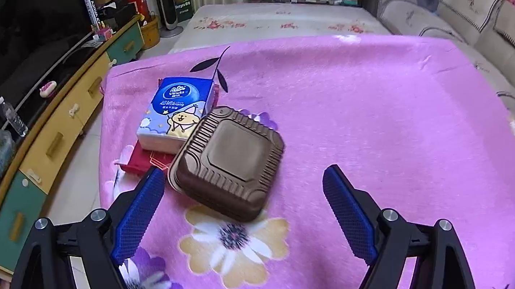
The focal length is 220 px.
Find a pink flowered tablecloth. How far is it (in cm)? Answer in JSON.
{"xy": [370, 108], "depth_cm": 20.1}
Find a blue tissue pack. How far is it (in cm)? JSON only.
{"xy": [177, 113], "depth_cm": 17.2}
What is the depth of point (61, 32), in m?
1.12
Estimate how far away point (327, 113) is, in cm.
20.1
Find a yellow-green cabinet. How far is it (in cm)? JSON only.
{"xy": [62, 126], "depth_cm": 96.4}
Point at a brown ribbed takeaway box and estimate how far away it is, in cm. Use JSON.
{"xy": [230, 160], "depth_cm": 13.6}
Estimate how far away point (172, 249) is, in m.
0.12
